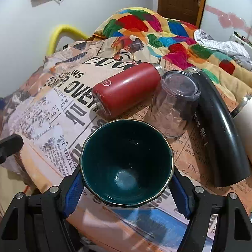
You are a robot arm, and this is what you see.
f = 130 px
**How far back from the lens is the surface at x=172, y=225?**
5.1 inches

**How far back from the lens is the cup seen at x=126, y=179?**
5.1 inches

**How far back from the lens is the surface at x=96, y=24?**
46.3 inches

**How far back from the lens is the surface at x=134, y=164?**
5.2 inches

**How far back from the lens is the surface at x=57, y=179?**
6.7 inches

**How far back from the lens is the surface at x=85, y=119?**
8.7 inches

